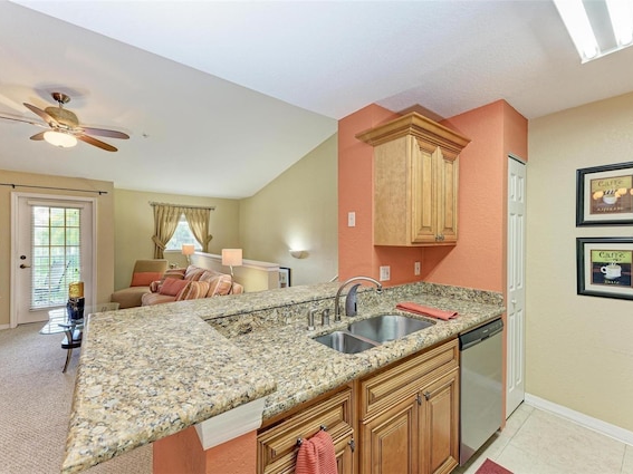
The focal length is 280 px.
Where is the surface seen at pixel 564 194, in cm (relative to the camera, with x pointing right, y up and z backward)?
(198, 34, -223)

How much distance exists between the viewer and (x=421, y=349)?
1.44 metres

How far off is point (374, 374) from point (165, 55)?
6.55 ft

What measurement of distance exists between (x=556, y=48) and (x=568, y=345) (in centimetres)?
211

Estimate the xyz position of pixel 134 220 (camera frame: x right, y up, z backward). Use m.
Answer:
(-4.09, 0.38, -6.32)

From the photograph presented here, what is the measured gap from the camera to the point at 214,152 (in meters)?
4.83

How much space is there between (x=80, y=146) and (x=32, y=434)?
3.69 meters

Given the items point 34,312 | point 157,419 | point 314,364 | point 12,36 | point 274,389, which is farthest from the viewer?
point 34,312

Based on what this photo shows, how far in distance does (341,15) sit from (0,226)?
230 inches

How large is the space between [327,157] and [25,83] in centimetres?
390

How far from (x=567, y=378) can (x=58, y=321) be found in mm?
5325

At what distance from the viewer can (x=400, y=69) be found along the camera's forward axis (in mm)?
1712

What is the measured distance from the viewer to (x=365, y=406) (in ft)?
3.85

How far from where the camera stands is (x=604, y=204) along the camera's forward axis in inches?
80.9

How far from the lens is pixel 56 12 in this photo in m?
1.27

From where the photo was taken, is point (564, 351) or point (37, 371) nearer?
point (564, 351)

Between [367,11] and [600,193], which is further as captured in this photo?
[600,193]

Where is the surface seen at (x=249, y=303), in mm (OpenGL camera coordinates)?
(-384, -384, -1607)

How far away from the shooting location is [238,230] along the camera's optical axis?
7833mm

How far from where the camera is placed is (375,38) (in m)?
1.44

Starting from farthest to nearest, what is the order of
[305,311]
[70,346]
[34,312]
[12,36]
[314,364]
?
[34,312] > [70,346] > [12,36] > [305,311] > [314,364]

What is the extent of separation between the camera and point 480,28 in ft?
4.54

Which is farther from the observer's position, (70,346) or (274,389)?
(70,346)
